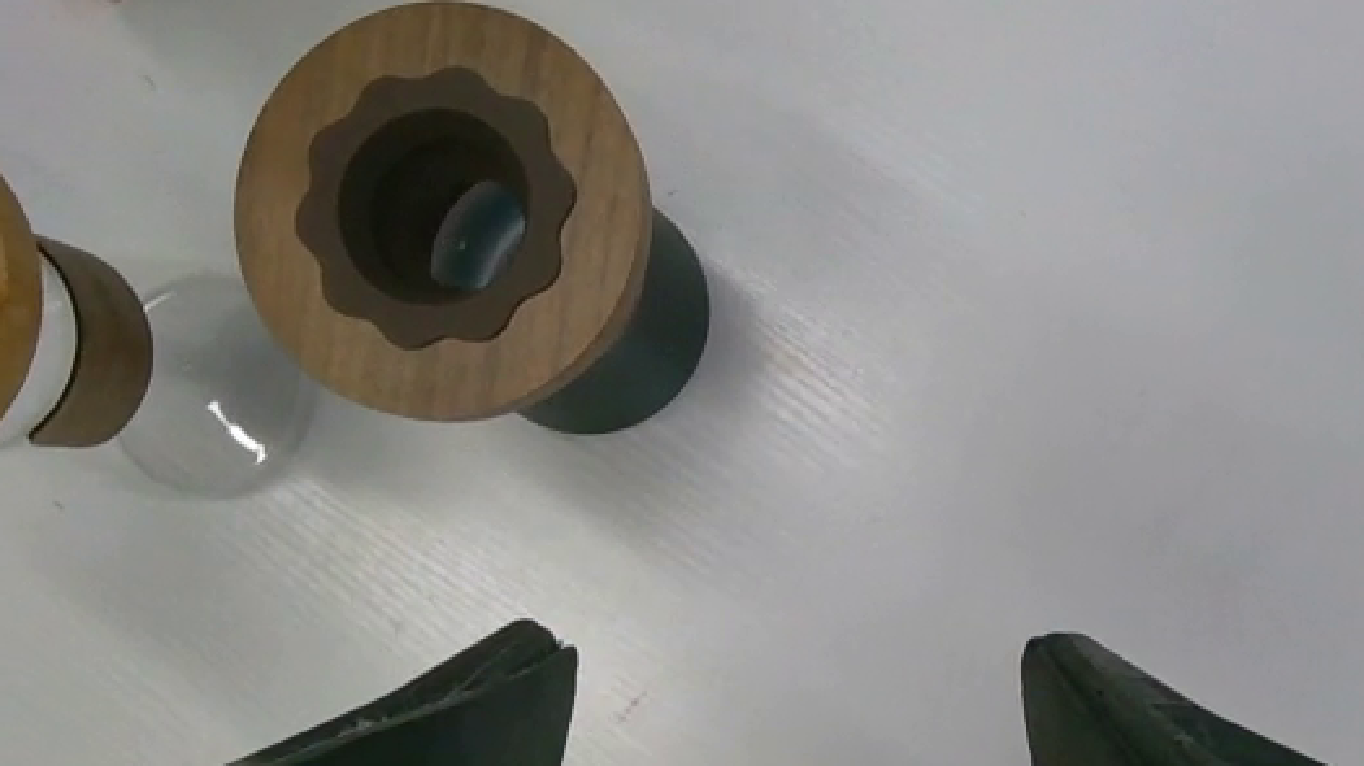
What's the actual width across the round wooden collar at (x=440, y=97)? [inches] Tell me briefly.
To grasp the round wooden collar at (x=440, y=97), the gripper must open about 4.0 inches.

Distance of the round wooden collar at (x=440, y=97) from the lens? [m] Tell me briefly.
The distance from the camera to the round wooden collar at (x=440, y=97) is 0.240 metres.

